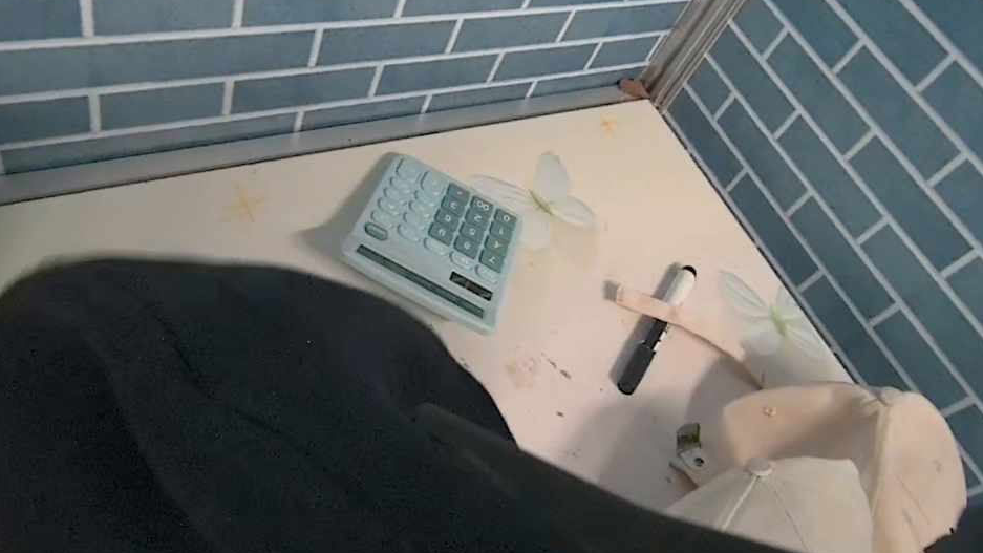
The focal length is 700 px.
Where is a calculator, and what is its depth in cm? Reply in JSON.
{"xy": [430, 242], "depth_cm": 52.8}
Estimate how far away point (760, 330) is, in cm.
64.3
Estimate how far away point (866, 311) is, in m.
0.680
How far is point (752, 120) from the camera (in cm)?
73.7
